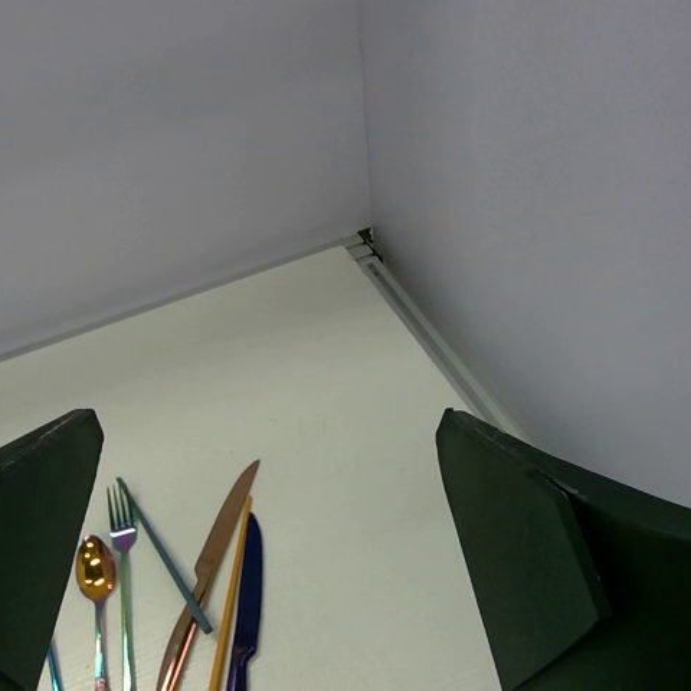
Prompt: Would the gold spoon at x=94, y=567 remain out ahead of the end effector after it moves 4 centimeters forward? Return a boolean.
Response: true

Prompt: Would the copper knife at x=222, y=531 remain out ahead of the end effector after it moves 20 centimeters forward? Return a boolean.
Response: false

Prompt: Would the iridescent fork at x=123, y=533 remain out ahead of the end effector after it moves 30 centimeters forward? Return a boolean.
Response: false

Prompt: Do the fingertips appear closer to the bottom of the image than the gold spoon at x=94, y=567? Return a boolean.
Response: false

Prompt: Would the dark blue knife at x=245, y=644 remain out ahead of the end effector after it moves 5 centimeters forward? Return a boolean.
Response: false

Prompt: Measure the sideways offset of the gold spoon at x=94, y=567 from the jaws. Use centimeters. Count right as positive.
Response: -14.3

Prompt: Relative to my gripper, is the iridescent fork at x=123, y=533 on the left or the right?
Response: left

